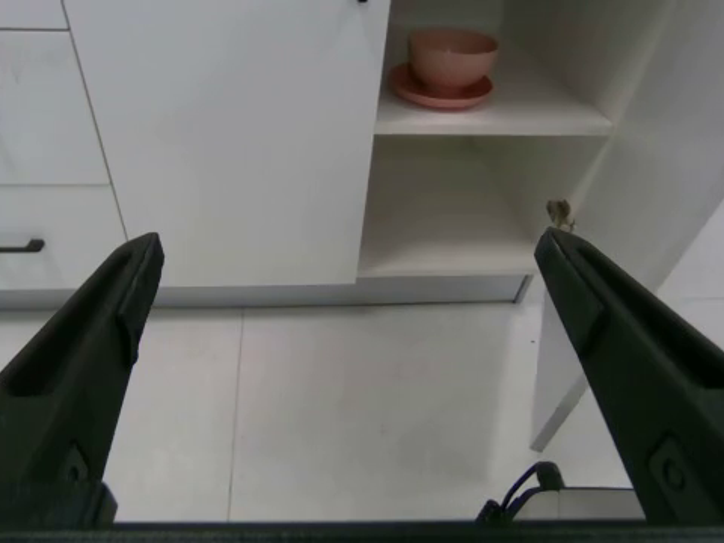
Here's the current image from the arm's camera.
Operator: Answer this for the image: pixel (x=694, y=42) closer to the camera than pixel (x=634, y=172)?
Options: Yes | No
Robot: Yes
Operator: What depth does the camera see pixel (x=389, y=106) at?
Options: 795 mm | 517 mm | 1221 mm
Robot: 795 mm
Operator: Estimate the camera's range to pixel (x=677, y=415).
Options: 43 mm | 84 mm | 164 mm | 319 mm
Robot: 84 mm
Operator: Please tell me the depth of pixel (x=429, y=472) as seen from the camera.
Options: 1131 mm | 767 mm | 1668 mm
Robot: 767 mm
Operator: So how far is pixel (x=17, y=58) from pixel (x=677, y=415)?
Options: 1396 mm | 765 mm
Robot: 765 mm
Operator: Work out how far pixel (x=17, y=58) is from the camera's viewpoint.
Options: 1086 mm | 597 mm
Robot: 597 mm
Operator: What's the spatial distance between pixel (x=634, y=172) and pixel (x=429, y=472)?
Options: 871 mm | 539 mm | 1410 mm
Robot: 539 mm
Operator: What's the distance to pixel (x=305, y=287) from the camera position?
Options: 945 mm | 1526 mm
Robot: 945 mm
